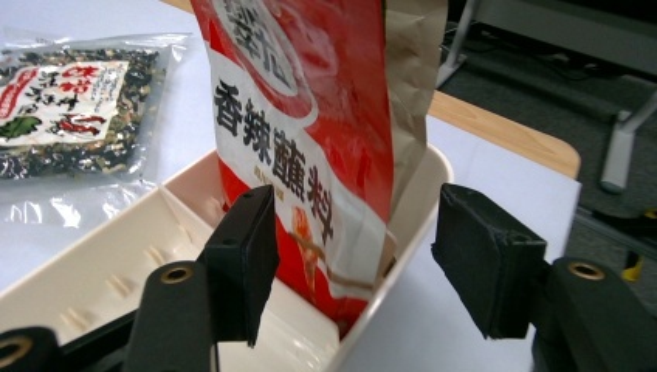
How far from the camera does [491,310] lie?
0.07 m

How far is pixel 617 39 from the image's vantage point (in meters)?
1.24

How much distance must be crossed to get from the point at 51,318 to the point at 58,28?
39.5cm

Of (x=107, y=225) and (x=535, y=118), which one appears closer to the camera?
(x=107, y=225)

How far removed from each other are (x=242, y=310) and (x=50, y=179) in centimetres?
25.9

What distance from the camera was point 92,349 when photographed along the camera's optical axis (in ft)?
0.20

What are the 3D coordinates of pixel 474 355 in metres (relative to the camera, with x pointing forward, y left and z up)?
(0.200, -0.088, -0.101)

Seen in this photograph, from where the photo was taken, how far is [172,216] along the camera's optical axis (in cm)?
21.3

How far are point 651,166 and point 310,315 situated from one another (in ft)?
5.50

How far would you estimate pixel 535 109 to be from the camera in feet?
4.81

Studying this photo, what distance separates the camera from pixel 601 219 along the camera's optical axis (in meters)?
1.08

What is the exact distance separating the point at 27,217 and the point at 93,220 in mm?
48

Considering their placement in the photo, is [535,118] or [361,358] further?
[535,118]

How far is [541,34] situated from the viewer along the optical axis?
136.2 cm

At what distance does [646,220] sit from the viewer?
3.451 ft

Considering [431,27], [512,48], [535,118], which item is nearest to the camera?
[431,27]

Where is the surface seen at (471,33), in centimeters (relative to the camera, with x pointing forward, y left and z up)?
(177.5, -76.2, 81.1)

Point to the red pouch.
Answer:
(310, 132)
